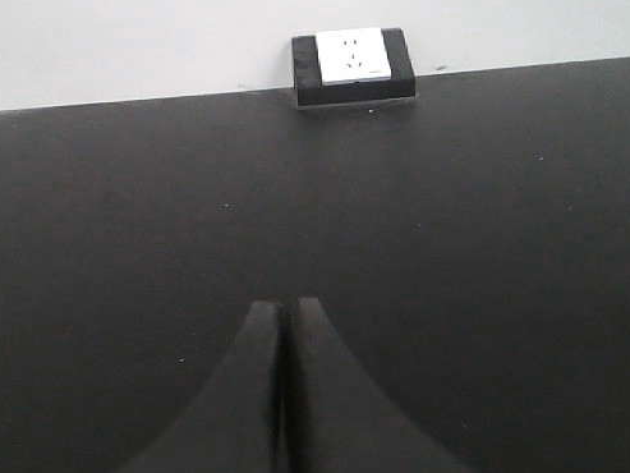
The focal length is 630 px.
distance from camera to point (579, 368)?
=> 14.1 inches
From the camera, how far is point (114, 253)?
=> 19.0 inches
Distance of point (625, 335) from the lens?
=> 15.0 inches
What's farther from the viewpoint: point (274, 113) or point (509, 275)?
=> Point (274, 113)
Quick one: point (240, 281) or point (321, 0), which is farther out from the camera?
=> Point (321, 0)
